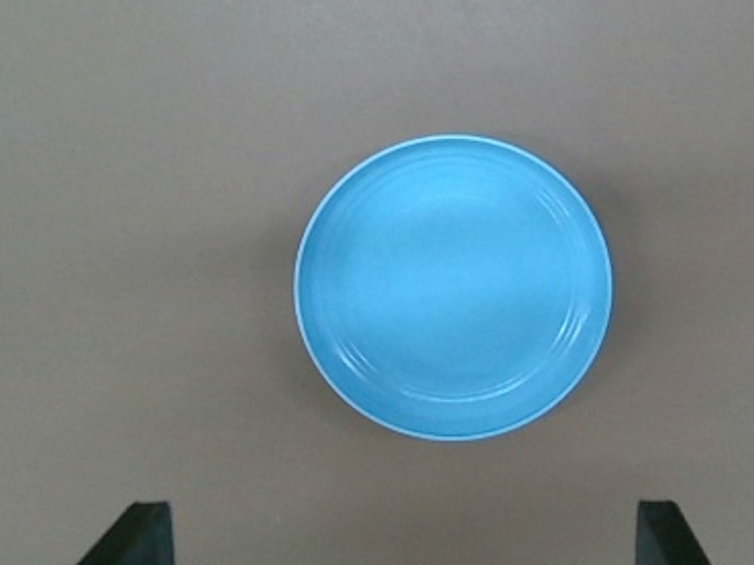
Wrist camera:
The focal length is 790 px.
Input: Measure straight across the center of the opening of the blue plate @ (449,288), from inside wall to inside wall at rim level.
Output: ~7.3 in
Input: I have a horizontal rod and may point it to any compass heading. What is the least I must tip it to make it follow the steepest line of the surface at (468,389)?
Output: ~16 deg
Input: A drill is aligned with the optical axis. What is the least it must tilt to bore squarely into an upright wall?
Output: ~74 deg
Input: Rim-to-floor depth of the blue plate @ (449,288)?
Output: ~0.7 in
